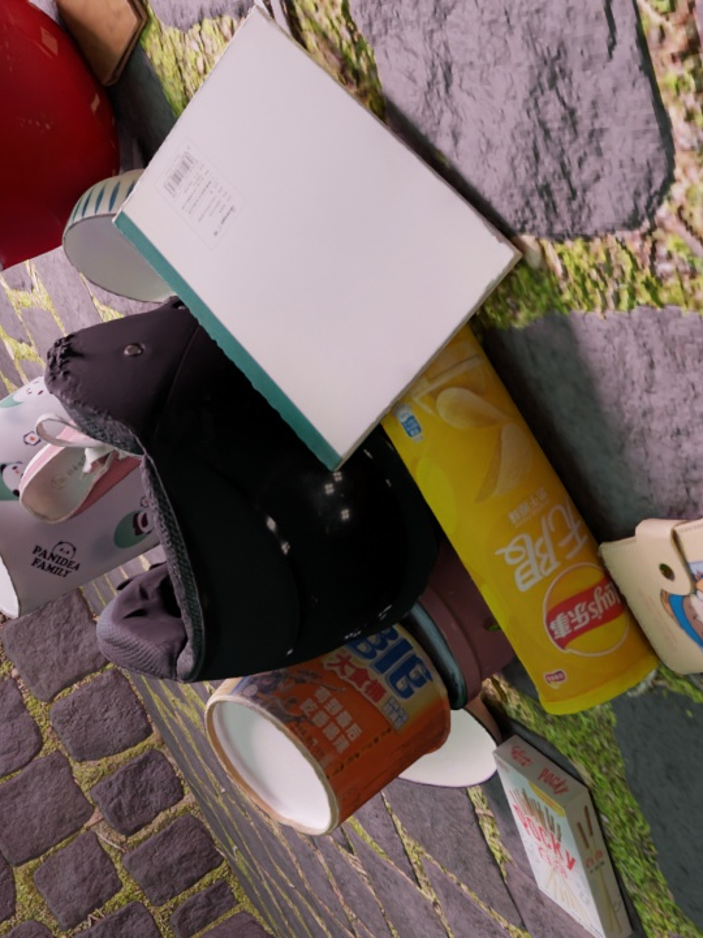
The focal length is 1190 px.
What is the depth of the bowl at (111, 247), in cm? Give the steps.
Opposite edges: (123, 172), (156, 302)
True span: about 10.3 cm
Span in pixels = sqrt((156 - 123)^2 + (302 - 172)^2) = 134 px
Depth = focal length * true span / span in pixels = 1190 * 10.3 / 134 = 91.5 cm
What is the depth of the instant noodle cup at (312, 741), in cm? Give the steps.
Opposite edges: (236, 785), (420, 644)
True span: about 16.2 cm
Span in pixels = sqrt((420 - 236)^2 + (785 - 644)^2) = 232 px
Depth = focal length * true span / span in pixels = 1190 * 16.2 / 232 = 83.1 cm
